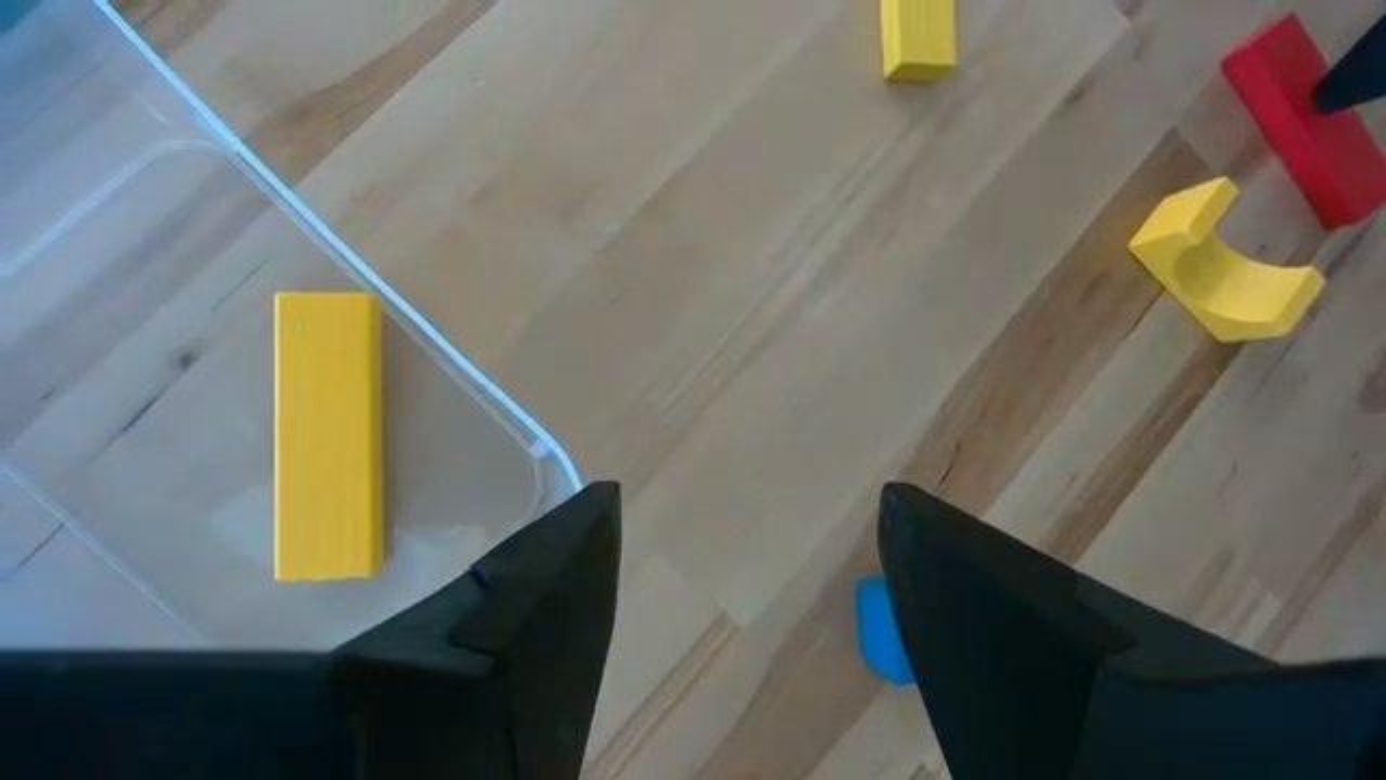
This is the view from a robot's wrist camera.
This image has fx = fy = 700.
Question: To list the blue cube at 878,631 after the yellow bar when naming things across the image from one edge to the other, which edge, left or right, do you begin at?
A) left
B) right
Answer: A) left

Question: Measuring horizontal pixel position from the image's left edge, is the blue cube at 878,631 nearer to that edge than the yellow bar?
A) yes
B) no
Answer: B) no

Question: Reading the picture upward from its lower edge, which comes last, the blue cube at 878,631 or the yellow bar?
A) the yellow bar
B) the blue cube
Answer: A) the yellow bar

